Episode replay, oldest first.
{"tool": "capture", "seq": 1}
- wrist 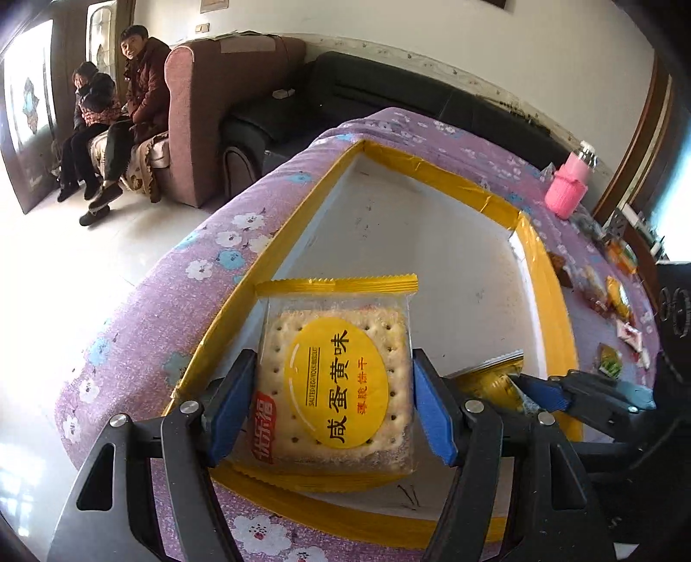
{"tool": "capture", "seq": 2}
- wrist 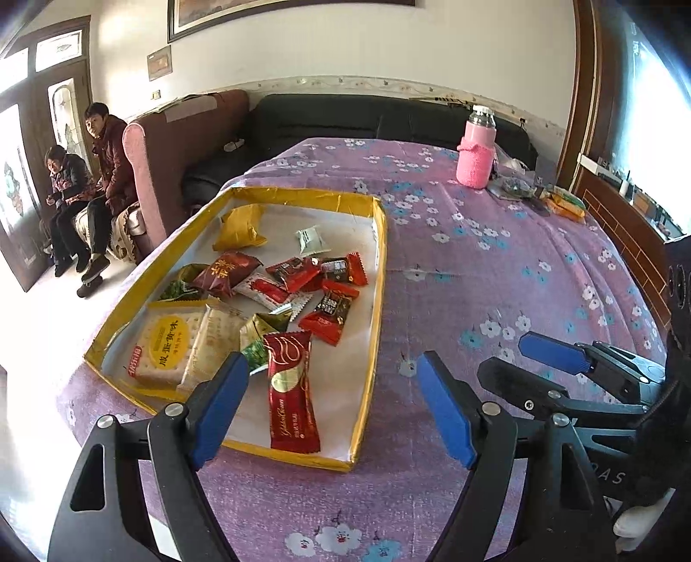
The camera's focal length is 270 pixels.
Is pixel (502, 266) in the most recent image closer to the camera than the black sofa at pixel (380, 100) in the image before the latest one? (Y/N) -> Y
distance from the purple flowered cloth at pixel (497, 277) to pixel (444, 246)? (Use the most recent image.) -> approximately 0.084 m
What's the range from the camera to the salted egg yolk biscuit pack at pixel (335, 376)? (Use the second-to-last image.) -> approximately 0.101 m
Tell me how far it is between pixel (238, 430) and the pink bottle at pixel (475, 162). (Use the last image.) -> approximately 0.595 m
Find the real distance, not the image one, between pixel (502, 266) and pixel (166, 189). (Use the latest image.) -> approximately 1.443 m
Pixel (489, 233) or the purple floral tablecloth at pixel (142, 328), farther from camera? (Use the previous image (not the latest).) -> pixel (489, 233)
